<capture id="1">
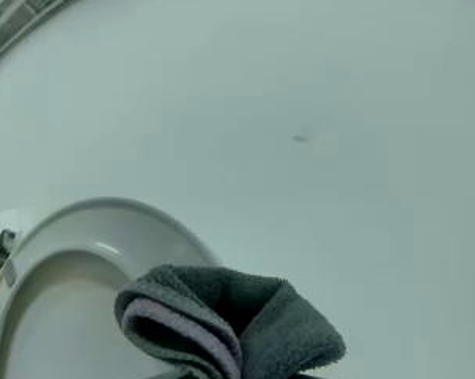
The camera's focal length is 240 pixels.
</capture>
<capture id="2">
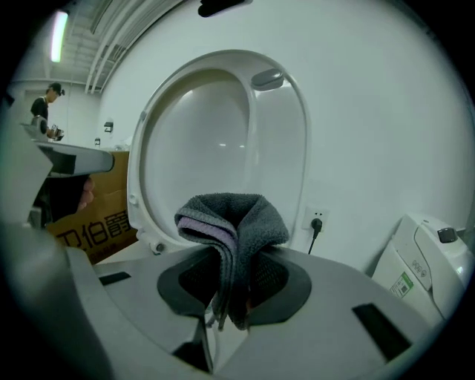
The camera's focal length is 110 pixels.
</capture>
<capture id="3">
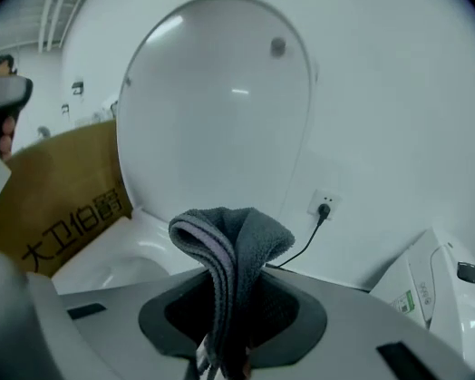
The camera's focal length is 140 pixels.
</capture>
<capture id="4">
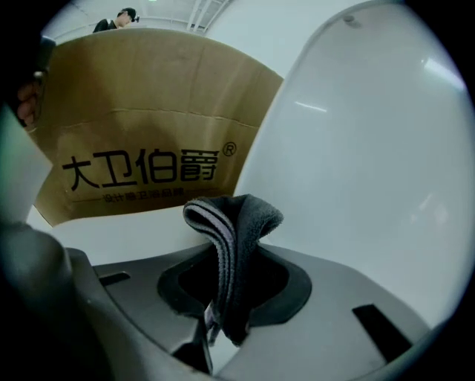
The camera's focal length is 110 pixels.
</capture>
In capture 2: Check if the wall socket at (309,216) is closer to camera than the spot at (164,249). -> no
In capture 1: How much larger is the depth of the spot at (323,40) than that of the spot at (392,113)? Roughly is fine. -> approximately 11 cm
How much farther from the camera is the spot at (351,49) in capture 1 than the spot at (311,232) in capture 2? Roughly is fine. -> 15 cm
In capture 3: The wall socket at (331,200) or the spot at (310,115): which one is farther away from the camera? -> the wall socket at (331,200)
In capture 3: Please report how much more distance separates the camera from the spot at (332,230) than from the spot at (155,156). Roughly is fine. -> approximately 15 cm
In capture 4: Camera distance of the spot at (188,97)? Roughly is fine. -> approximately 14 cm
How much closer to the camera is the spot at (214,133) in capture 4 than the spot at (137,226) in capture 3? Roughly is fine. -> 7 cm
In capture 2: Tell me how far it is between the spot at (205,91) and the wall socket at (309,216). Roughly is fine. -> approximately 42 cm
